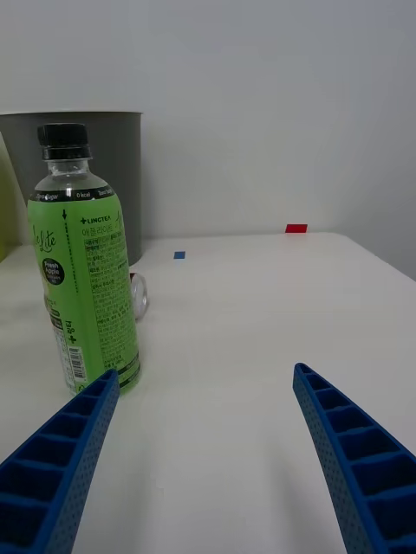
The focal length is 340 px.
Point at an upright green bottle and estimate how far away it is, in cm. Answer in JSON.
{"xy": [81, 286], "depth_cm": 23.0}
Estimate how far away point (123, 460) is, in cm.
22.7
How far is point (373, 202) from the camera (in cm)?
69.2
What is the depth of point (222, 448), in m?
0.235
